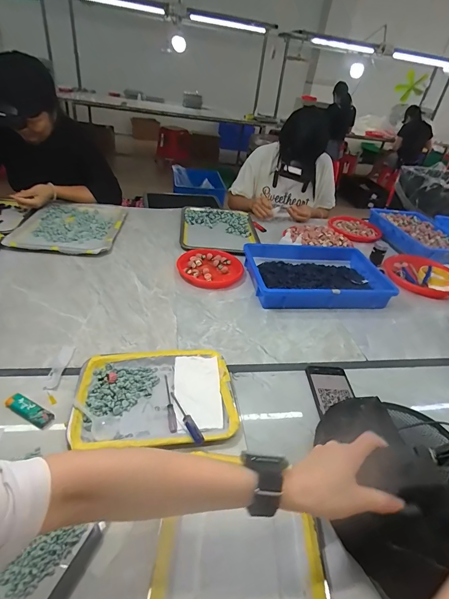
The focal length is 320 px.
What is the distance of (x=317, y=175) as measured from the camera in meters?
1.468

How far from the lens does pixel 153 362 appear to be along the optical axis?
613 mm

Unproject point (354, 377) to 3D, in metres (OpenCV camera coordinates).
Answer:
(0.262, 0.157, 0.654)

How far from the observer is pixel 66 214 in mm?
1149

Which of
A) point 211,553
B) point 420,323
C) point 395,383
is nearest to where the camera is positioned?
point 211,553

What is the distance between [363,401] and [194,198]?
163.2 cm

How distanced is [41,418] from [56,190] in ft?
2.994

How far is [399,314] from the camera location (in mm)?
869

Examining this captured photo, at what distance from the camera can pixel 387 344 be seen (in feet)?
2.488

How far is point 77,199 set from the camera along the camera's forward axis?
1.186 meters

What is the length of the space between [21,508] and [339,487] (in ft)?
0.899

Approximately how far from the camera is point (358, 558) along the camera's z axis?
1.288 feet

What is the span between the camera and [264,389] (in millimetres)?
601

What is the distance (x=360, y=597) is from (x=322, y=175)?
4.805 feet

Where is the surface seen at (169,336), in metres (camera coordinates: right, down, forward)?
(-0.119, 0.078, 0.693)

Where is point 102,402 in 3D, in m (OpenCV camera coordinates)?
(-0.201, 0.169, 0.536)

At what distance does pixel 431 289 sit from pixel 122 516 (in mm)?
1054

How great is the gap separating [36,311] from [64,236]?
393 mm

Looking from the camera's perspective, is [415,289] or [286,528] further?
[415,289]

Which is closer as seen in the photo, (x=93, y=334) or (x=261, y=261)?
(x=93, y=334)

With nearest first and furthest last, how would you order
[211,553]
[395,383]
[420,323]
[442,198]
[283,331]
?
1. [211,553]
2. [395,383]
3. [283,331]
4. [420,323]
5. [442,198]

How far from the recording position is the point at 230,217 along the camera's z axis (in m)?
1.284
